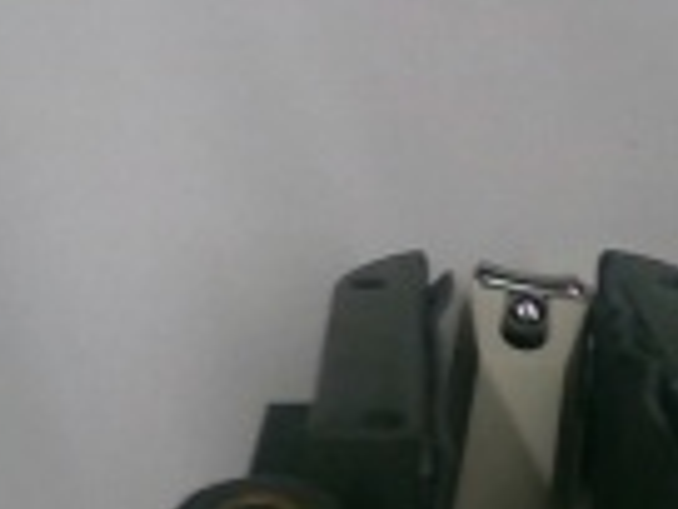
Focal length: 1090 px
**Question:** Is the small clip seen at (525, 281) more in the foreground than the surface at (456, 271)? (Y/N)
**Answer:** Y

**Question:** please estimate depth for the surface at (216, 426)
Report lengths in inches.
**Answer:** 4.4in

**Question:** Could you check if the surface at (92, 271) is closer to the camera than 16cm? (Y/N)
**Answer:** Y

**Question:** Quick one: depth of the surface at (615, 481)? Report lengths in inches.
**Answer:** 3.2in

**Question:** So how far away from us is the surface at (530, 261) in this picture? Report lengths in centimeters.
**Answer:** 11.4cm

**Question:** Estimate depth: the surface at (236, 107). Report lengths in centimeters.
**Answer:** 12.2cm

